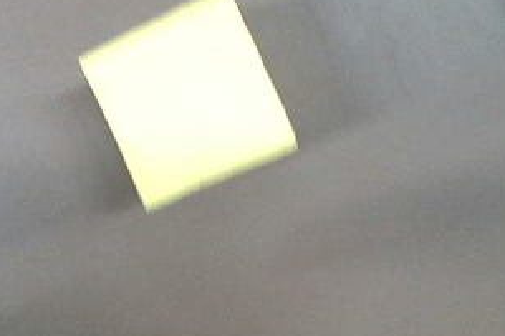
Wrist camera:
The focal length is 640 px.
Measured side to side, is the yellow block larger than 0.1 m? (Y/N)
N
Distance of the yellow block from the lens? Roughly is fine.
0.23 m
